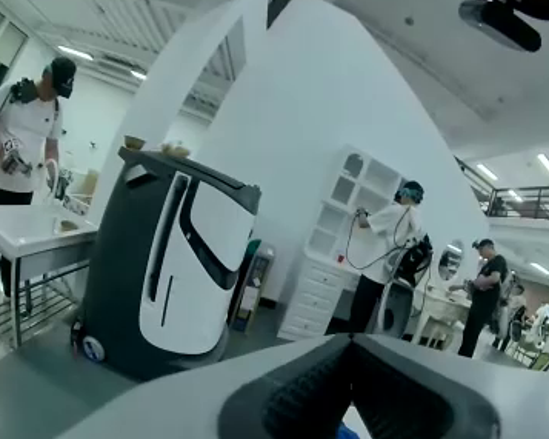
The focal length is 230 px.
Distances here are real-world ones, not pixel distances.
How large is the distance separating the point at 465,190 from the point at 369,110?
1741mm

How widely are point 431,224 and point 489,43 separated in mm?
4490

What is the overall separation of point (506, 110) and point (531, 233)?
3.623 m

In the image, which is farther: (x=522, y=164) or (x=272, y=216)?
(x=522, y=164)

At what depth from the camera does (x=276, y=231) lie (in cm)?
234.4

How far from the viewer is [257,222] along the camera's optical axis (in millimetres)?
2342

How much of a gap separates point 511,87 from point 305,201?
5.962m

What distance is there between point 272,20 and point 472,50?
457.8 centimetres

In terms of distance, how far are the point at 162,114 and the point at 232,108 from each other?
1.032 m

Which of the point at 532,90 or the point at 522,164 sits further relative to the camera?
the point at 522,164

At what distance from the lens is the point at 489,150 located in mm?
4860

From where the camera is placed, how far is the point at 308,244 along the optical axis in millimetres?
2154

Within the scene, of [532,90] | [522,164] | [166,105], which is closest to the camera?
[166,105]

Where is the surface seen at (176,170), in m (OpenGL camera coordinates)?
(-0.418, 0.202, -0.988)

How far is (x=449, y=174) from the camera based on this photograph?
2.392 m

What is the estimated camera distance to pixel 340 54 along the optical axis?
230.0cm

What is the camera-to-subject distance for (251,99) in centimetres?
231.5

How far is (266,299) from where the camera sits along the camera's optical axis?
2378 millimetres

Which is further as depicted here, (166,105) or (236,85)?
(236,85)

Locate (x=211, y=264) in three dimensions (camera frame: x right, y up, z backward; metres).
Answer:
(-0.275, -0.189, -1.023)

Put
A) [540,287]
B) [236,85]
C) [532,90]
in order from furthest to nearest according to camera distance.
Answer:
1. [540,287]
2. [532,90]
3. [236,85]

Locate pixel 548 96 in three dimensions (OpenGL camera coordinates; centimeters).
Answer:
(589.3, 299.5, -248.4)

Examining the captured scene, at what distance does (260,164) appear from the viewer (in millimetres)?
2326
